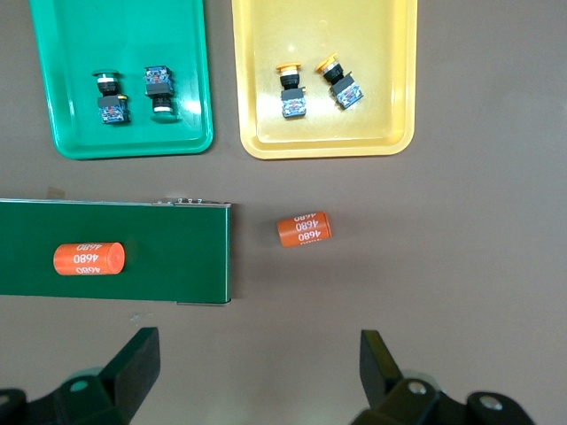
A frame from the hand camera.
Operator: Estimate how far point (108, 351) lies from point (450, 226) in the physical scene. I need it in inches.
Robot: 25.4in
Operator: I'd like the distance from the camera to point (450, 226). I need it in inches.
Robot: 22.4in
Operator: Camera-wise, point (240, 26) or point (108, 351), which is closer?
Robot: Point (240, 26)
